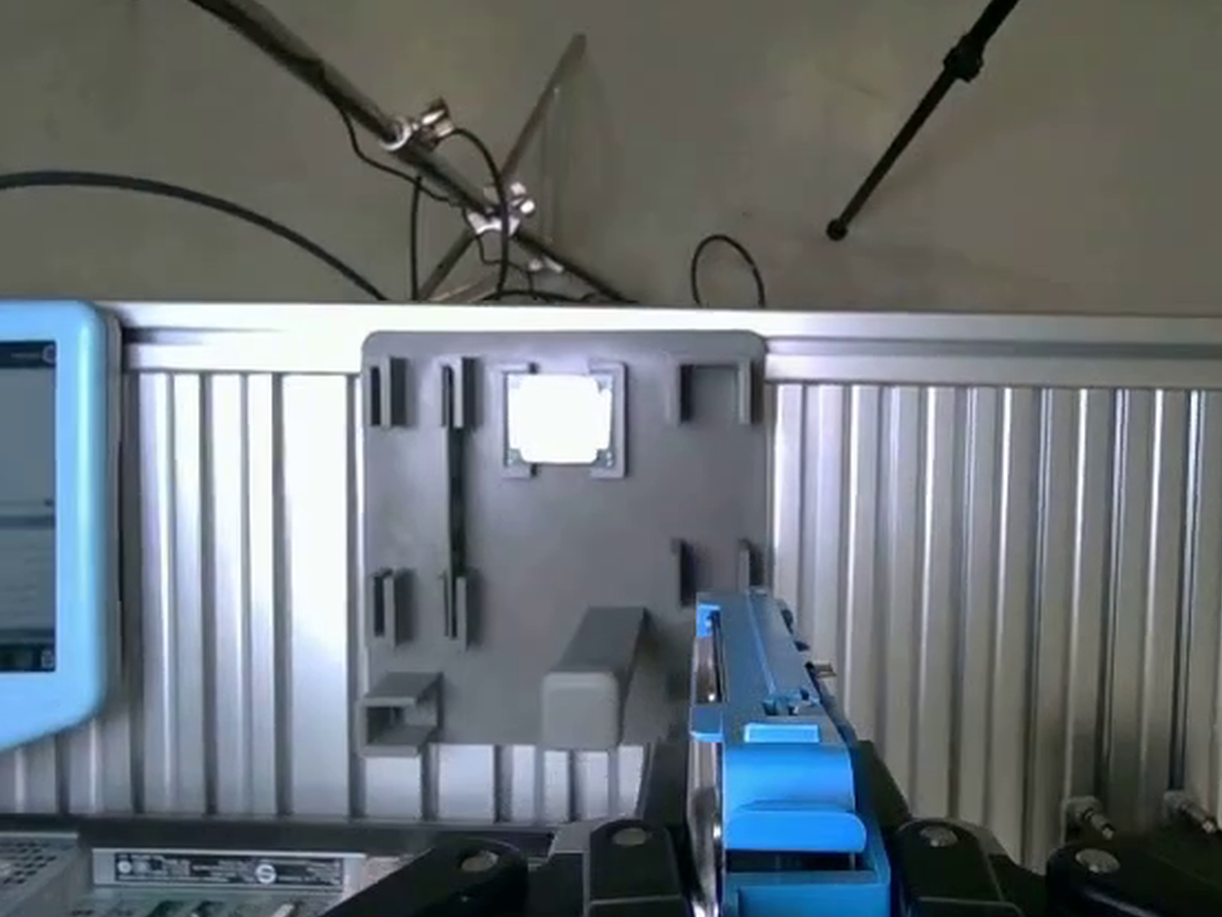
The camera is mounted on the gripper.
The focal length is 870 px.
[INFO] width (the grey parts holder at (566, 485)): 208 mm.
